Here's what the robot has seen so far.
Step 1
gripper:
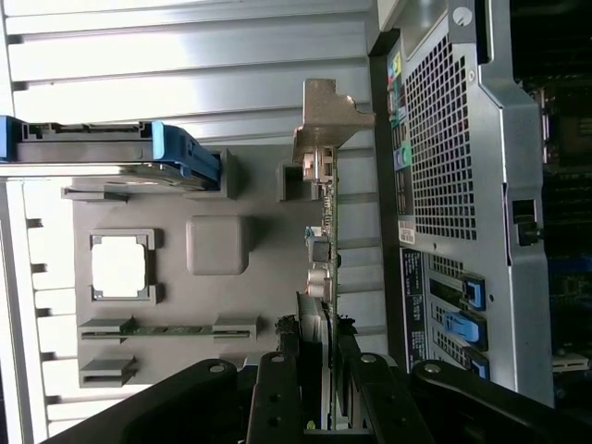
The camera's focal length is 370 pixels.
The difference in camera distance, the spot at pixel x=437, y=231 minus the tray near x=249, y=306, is -9.0cm.
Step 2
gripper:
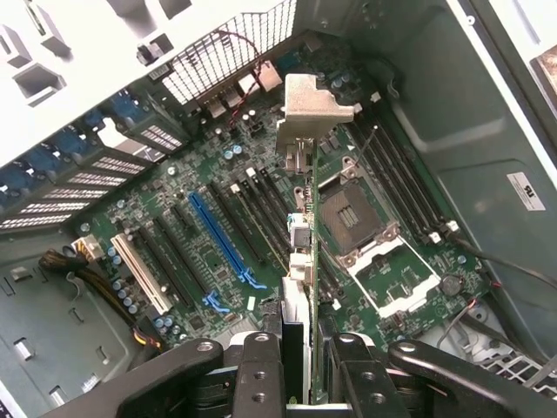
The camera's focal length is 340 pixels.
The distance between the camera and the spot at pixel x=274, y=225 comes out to 33.0cm.
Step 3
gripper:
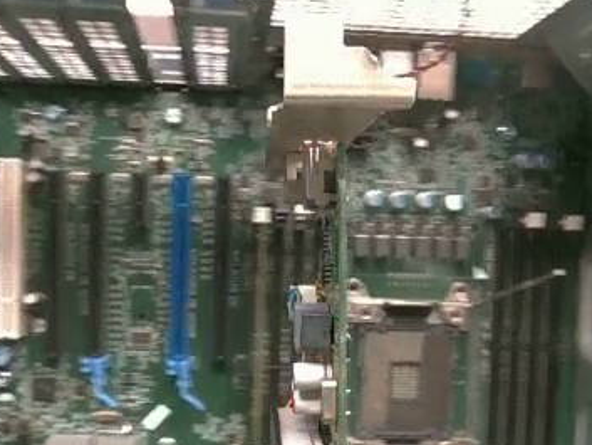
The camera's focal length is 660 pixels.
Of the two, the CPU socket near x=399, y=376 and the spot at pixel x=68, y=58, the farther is the CPU socket near x=399, y=376.
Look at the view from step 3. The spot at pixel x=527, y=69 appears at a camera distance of 32.8cm.
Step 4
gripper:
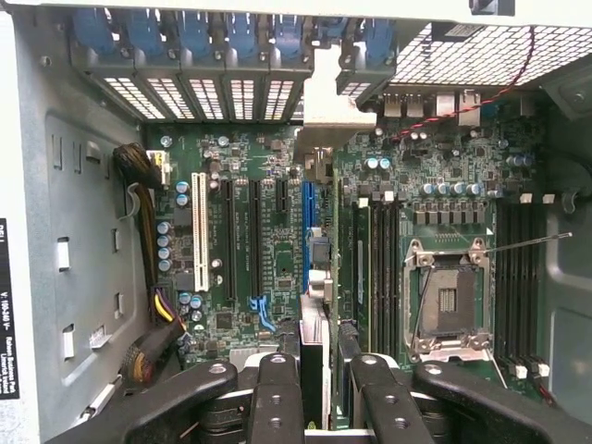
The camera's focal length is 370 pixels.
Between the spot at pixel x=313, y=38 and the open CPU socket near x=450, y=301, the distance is 23.2cm.
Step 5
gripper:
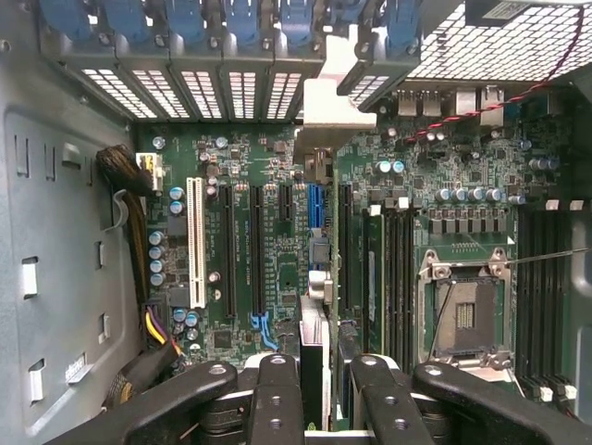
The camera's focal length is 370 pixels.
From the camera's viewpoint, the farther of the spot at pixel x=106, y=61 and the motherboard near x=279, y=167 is the motherboard near x=279, y=167.
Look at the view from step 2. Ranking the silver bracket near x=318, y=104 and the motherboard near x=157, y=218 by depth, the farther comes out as the motherboard.
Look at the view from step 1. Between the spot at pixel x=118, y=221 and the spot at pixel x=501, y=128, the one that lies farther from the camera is the spot at pixel x=118, y=221.
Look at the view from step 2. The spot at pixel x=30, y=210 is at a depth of 24.4cm.
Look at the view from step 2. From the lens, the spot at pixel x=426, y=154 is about 32.9cm away.
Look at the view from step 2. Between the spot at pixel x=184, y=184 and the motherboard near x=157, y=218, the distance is 4.2cm.
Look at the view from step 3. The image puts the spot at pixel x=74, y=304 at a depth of 31.9cm.
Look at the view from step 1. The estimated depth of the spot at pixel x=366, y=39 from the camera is 30.8cm.
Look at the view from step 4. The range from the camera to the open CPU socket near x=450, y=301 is 30.0cm.
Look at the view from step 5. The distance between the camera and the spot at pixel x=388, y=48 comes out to 14.9cm.
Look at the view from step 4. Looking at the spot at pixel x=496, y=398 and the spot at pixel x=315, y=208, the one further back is the spot at pixel x=315, y=208.
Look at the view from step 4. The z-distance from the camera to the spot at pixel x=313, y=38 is 16.9cm.
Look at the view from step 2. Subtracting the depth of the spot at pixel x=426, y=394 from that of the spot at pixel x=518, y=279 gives 20.1cm.
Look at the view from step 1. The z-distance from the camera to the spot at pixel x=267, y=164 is 31.5cm.
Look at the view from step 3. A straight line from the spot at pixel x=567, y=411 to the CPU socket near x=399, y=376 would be 9.3cm long.
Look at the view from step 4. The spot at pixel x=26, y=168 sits 12.8cm from the camera.
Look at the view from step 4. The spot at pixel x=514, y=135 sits 30.2cm from the camera.
